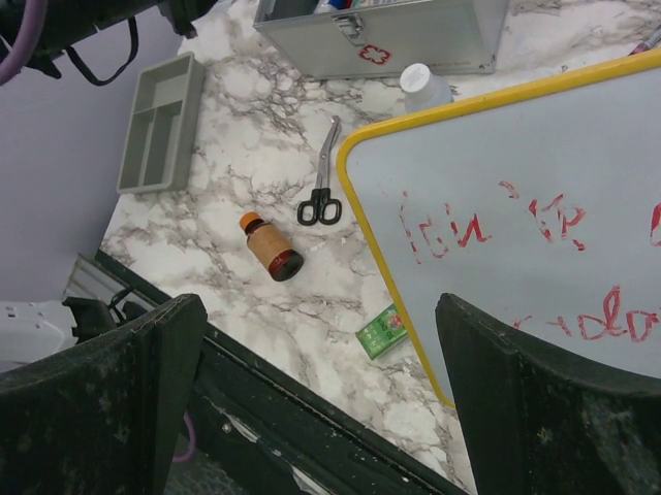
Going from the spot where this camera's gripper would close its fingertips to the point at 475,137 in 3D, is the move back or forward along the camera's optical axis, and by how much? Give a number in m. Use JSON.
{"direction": "forward", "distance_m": 0.047}

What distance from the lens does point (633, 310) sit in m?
0.234

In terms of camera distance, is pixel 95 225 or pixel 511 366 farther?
pixel 95 225

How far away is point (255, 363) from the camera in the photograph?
20.54 inches

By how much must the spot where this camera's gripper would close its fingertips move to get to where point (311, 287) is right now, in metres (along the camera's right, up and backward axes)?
(-0.022, -0.026, -0.350)

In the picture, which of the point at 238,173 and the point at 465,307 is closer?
the point at 465,307

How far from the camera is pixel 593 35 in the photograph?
393 millimetres

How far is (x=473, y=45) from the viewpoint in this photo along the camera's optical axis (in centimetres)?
40.0

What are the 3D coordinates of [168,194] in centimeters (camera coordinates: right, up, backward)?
(-27.5, 9.4, -67.3)

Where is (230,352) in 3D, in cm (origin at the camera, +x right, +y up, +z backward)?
(-13.9, -13.7, -54.5)

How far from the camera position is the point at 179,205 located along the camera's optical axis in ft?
2.145

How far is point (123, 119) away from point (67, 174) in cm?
14.2

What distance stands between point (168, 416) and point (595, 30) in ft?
1.607

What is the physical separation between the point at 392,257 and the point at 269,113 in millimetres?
407

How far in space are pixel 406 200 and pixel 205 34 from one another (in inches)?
25.61

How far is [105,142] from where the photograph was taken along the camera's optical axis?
0.737 metres

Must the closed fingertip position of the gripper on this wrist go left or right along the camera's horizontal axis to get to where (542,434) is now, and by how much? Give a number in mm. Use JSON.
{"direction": "right", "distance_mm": 44}

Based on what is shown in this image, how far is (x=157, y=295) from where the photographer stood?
0.639m

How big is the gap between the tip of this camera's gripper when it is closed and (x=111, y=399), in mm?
76

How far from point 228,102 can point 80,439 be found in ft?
2.095

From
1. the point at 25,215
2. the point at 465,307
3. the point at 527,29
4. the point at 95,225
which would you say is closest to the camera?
the point at 465,307

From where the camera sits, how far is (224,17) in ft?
2.268

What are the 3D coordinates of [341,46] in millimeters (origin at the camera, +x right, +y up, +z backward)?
(9, 233, -460)

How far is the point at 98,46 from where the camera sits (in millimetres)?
678

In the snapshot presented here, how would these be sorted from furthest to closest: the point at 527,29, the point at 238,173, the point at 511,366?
the point at 238,173, the point at 527,29, the point at 511,366

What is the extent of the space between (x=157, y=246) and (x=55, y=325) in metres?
0.226

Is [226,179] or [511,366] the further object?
[226,179]
